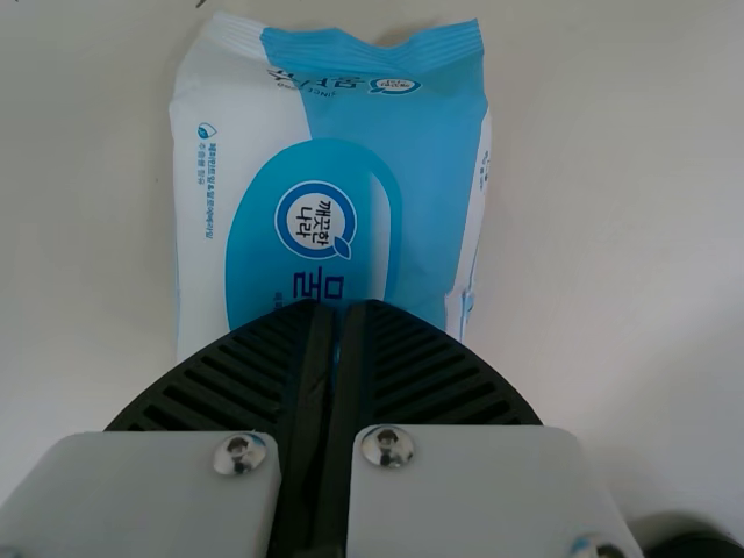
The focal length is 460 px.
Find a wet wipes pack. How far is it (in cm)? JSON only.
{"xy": [331, 151], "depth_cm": 10.8}
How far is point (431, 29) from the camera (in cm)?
12.5
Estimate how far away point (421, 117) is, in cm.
10.8
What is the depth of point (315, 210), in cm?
11.0
